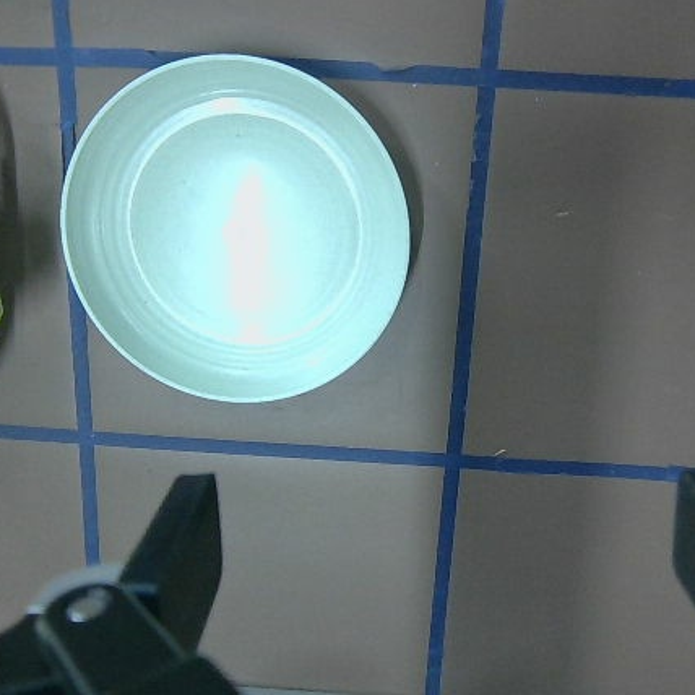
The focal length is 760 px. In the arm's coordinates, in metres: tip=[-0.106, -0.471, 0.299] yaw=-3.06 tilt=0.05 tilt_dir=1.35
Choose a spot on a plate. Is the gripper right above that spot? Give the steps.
Plate: at (236, 233)
Where the gripper would land: (430, 238)
Offset right in the picture ~ -0.115 m
Offset up in the picture ~ 0.005 m
Picture right, in the arm's axes = (cos(yaw), sin(yaw)) = (cos(-3.06), sin(-3.06)) = (-0.997, -0.082)
Picture up, in the arm's axes = (-sin(yaw), cos(yaw)) = (0.082, -0.997)
Move = offset right * picture right + offset up * picture up = -0.115 * (-0.997, -0.082) + 0.005 * (0.082, -0.997) = (0.115, 0.004) m
Goal = tip + move = (-0.106, -0.471) + (0.115, 0.004) = (0.009, -0.467) m
Distance to move = sqrt(0.115**2 + 0.004**2) = 0.115 m
Lined up (within 0.02 m)? 0.115 >= 0.02, so no
